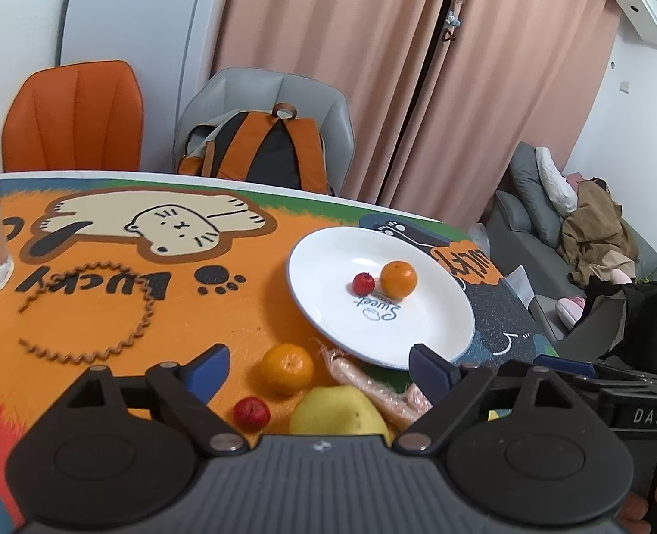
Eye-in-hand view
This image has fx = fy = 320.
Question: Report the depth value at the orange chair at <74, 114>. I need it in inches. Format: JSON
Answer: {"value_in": 26.1}

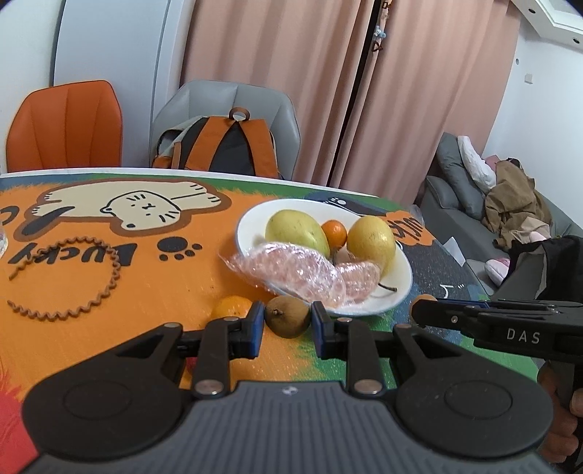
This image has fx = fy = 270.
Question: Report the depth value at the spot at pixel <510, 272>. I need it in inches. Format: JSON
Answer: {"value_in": 30.6}

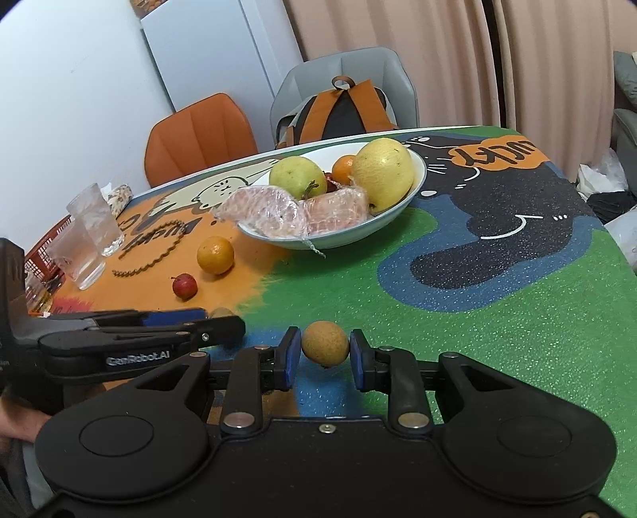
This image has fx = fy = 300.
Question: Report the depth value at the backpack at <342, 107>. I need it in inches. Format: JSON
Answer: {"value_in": 28.8}

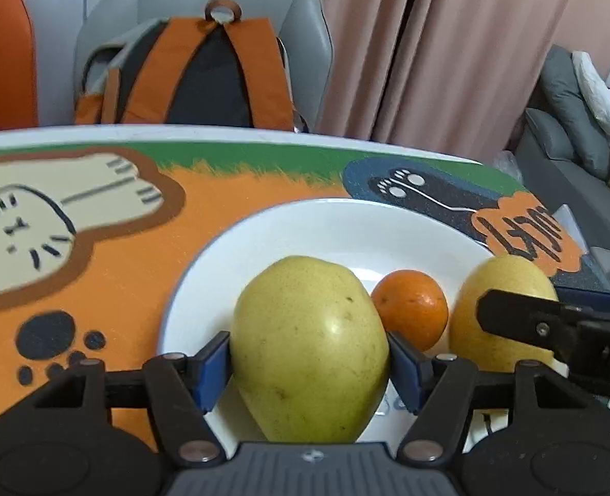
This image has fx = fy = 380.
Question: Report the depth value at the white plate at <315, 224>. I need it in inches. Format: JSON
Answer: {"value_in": 8.6}

